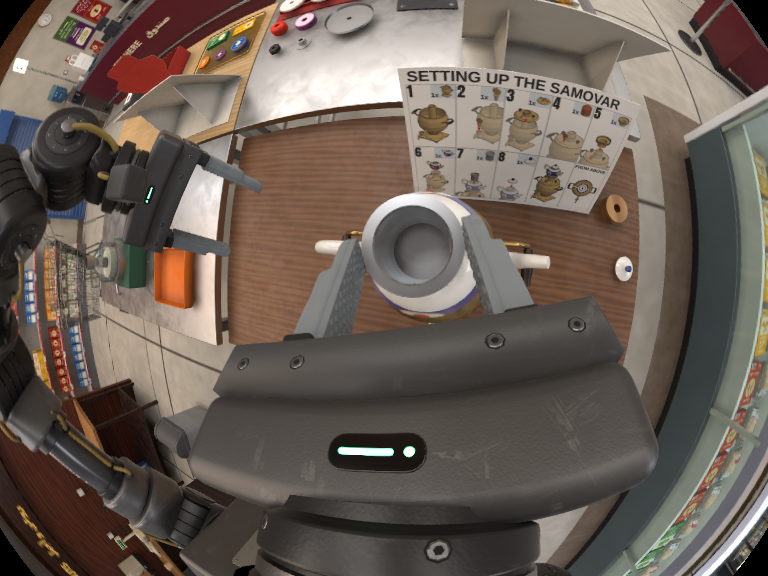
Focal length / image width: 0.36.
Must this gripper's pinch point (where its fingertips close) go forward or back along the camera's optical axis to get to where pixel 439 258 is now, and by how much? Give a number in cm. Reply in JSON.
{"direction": "forward", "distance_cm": 5.0}

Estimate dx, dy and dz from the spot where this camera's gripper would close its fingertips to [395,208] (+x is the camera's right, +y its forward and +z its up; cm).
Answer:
(-0.9, -0.2, 1.9)

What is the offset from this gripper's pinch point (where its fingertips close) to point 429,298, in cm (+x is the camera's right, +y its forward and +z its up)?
(2.1, 6.7, -3.4)

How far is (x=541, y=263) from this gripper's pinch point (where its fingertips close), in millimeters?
114

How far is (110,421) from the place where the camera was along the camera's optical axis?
4.520 ft

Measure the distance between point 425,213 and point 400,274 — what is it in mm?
48

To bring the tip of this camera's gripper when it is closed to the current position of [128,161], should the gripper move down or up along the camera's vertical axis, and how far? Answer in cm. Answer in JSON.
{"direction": "up", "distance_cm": 8.2}

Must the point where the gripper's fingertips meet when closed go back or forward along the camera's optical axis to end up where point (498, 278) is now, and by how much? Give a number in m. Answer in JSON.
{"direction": "back", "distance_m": 0.059}

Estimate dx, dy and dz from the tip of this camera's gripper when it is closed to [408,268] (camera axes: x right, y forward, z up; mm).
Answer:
(3, 56, -11)

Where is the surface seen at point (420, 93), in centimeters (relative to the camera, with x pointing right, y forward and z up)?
(5.9, 36.1, 31.4)

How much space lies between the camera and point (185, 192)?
2.331 feet

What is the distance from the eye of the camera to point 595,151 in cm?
35.5

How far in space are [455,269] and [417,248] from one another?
0.065 m

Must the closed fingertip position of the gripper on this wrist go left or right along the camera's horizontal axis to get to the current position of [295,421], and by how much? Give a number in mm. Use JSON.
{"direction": "left", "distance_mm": 35}

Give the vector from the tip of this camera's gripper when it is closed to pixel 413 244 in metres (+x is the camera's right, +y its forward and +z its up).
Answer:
(0.007, 0.054, 0.007)

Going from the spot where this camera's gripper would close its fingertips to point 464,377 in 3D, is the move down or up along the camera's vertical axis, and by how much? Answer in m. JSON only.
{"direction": "down", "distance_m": 0.044}

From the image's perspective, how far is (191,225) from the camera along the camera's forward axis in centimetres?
70.7

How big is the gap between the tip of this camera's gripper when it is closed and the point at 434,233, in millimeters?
57

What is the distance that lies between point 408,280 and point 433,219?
0.139 feet

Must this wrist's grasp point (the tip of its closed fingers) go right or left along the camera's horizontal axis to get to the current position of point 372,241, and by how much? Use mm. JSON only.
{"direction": "left", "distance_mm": 22}
